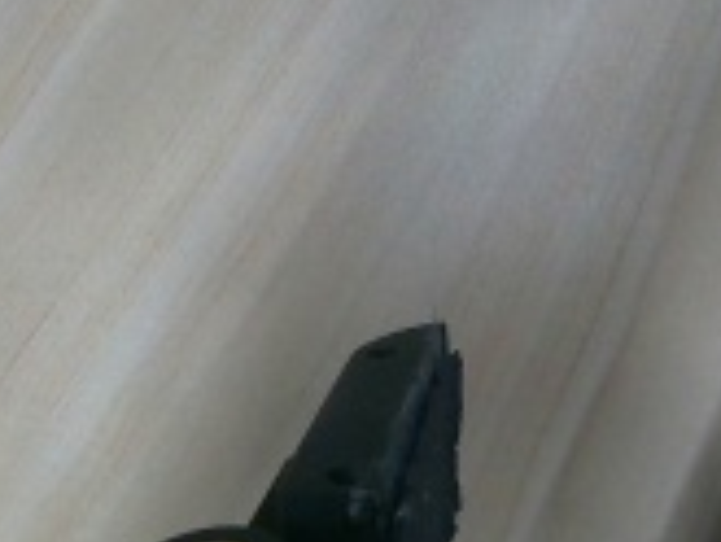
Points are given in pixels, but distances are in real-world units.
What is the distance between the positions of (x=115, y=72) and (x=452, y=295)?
0.072 m

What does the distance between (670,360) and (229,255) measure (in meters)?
0.069

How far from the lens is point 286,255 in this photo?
5.85 inches

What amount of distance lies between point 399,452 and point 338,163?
8.1cm

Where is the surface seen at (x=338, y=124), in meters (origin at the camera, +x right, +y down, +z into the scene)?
(-0.003, -0.023, 0.155)

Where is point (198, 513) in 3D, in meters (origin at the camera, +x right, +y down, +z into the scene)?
(-0.022, 0.034, 0.136)

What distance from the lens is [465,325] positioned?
136 millimetres

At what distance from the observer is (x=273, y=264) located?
149mm

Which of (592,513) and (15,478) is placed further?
(15,478)

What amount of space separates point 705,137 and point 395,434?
3.22 inches

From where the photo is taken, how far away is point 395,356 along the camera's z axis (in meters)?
0.094

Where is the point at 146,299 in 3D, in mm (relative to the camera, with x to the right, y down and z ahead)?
(-31, 5, 152)

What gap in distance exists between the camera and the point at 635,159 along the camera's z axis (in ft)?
0.453

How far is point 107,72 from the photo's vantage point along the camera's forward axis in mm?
172

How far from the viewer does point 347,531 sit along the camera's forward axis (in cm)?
7.2

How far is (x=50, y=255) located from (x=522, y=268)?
75mm

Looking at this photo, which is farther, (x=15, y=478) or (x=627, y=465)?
(x=15, y=478)

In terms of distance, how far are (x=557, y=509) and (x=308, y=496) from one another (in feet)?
0.194

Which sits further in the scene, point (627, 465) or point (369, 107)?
point (369, 107)

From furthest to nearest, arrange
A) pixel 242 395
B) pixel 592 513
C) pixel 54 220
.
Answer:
pixel 54 220 → pixel 242 395 → pixel 592 513

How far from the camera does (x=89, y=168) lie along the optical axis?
0.542ft

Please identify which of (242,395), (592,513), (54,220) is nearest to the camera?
(592,513)

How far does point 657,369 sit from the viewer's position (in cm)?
12.5
